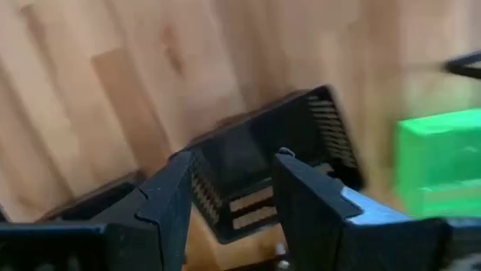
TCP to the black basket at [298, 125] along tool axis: 7.2 in
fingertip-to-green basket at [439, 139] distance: 12.1 in
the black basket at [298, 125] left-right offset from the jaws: right by 3.4 in
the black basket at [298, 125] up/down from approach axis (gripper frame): down by 2.4 in
